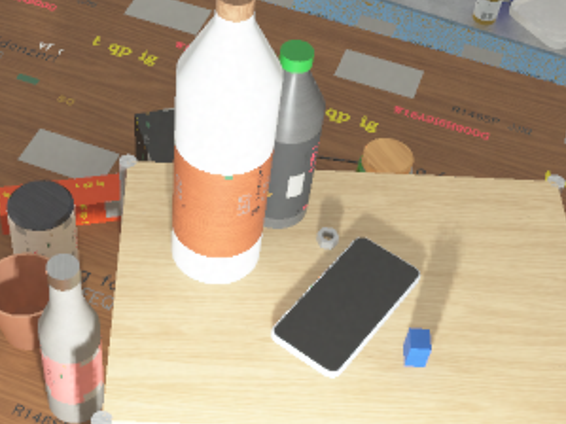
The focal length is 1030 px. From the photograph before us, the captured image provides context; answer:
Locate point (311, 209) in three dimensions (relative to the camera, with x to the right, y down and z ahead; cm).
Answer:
(2.9, -0.3, 106.8)

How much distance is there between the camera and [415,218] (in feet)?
3.524

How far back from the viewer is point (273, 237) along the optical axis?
1038mm

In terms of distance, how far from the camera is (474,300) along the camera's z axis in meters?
1.012

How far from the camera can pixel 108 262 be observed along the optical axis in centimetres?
121.2

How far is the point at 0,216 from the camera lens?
1.196m

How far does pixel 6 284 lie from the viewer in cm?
111.8

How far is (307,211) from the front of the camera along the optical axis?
1.066 meters

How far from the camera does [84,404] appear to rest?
104.5 cm

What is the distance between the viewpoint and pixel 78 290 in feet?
3.058

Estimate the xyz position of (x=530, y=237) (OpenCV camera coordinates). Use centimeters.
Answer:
(25.2, 2.6, 107.3)
